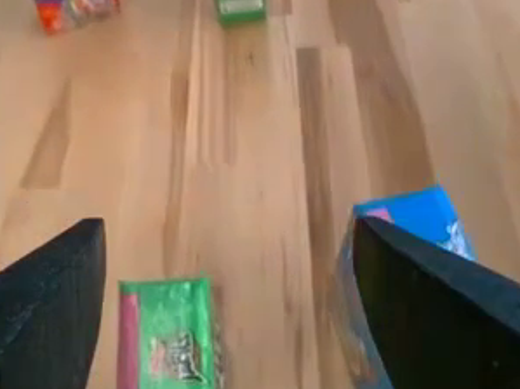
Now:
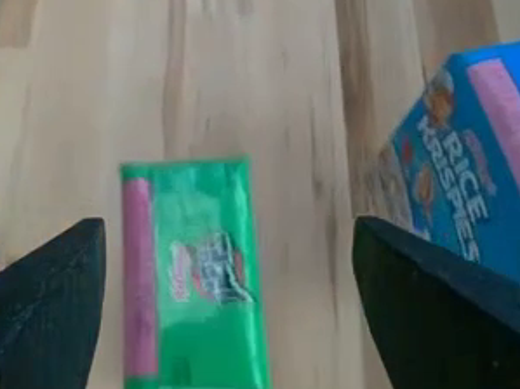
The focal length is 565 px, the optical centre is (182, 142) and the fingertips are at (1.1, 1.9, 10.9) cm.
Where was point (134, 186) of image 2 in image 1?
[128, 298]
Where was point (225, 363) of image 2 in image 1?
out of view
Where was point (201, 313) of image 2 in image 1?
out of view
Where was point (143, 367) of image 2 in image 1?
out of view
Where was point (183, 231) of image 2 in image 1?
[159, 330]
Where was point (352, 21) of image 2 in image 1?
[316, 169]
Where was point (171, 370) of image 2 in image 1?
out of view
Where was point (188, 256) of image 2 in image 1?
[163, 349]
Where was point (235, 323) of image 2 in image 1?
out of view
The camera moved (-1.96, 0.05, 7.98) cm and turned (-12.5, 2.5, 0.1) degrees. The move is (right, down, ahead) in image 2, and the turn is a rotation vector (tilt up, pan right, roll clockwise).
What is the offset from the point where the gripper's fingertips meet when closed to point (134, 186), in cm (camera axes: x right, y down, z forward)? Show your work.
In image 1: (128, 298)
Lens distortion: small
Without the rotation = (128, 298) rotated by (12.5, -2.5, -0.1) degrees = (105, 172)
Parallax in x = 105 - 134 = -29 px
Pixels from centre = 105 - 182 = -77 px
Depth = (focal length * move right - pixels from centre * move ahead) / parallax = (565 * (-1.96) - (-77) * 7.98) / (-29) = (-1107.4 - (-614.46)) / (-29) = -492.94 / (-29) = 17.0 cm
Right of the camera = (x - centre x) * depth / focal length = (134 - 182) * 17.0 / 565 = -1.4 cm
Down from the camera = (y - centre y) * depth / focal length = (186 - 142) * 17.0 / 565 = 1.3 cm
From the fingertips = (right, down, depth) - fingertips = (-1.4, 1.3, 17.0) - (1.1, 1.9, 10.9) = (-2.5, -0.6, 6.1) cm
Would the fingertips close on that exact spot? no
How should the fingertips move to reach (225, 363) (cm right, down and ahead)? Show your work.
In image 1: out of view, so can't triangulate
Depth ≈ 14.6 cm
Right of the camera = (x - centre x) * depth / focal length = (225 - 182) * 14.6 / 565 = 1.1 cm
Down from the camera = (y - centre y) * depth / focal length = (363 - 142) * 14.6 / 565 = 5.7 cm
From the fingertips = (right, down, depth) - fingertips = (1.1, 5.7, 14.6) - (1.1, 1.9, 10.9) = (0.0, 3.8, 3.7) cm
Would the fingertips close on that exact spot? no
